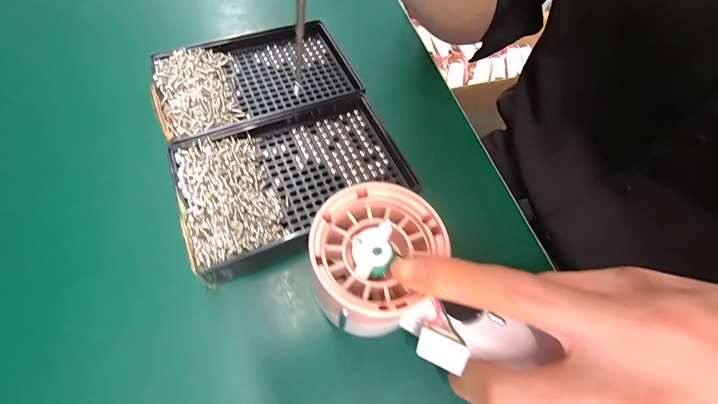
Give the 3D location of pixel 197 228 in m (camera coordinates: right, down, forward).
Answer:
(-0.088, 0.014, 0.183)

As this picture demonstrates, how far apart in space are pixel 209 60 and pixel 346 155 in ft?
0.430

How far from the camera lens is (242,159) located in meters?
0.212

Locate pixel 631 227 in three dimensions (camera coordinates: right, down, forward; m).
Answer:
(0.195, 0.018, 0.241)

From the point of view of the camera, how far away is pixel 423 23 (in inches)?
10.38

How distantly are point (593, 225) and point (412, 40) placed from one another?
0.208 metres

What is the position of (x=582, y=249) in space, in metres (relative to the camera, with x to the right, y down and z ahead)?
(0.170, 0.036, 0.256)

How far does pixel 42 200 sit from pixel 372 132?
0.372 meters

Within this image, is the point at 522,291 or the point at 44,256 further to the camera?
the point at 44,256

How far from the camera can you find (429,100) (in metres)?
0.313

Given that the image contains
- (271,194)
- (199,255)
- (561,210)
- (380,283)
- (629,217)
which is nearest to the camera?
(380,283)

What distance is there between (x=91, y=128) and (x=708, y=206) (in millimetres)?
556

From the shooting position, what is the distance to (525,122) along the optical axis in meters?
0.322

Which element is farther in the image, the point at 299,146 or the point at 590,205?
the point at 590,205

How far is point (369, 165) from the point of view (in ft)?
0.730

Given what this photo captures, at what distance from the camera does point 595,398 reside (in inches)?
4.42

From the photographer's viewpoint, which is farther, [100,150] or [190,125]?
[100,150]

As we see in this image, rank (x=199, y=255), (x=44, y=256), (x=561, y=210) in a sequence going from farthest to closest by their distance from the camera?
(x=44, y=256) → (x=561, y=210) → (x=199, y=255)

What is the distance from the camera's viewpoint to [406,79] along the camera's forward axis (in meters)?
0.306

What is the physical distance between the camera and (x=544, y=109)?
30.1cm

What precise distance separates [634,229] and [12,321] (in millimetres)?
597

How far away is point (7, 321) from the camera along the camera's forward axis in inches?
14.30

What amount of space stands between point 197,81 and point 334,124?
99 millimetres
